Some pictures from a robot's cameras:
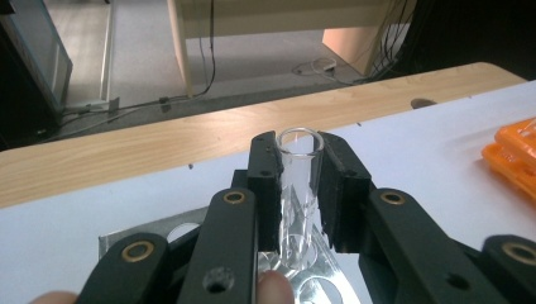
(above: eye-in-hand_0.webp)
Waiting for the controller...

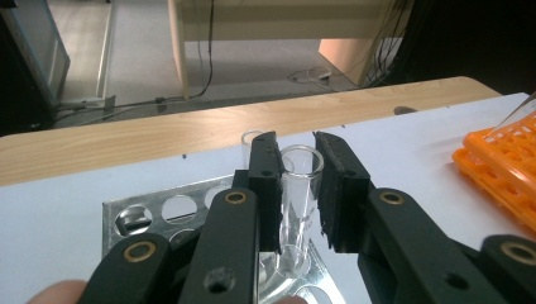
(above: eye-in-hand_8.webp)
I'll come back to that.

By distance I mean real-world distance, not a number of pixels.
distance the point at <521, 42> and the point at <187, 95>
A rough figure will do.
roughly 1.5 metres
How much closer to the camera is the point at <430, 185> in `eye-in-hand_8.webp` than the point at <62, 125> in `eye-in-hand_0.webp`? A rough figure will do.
1.0 metres
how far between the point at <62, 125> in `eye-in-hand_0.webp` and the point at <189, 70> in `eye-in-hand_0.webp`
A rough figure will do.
roughly 0.7 metres
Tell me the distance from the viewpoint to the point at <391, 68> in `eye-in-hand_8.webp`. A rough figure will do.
roughly 1.4 metres
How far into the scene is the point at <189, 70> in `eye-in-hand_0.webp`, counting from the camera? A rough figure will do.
roughly 1.5 metres
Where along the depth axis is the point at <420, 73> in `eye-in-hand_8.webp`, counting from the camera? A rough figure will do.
roughly 1.4 metres
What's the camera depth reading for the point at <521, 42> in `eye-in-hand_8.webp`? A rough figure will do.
roughly 1.0 metres
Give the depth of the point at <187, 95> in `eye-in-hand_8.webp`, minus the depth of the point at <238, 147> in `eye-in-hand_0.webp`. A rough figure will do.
1.2 metres
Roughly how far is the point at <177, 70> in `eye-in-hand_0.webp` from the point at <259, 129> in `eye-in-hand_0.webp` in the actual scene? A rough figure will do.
roughly 1.6 metres
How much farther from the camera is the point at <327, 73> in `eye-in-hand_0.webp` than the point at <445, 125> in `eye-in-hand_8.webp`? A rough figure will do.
1.4 metres
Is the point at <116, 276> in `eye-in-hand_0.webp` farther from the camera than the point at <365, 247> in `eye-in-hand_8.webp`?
no
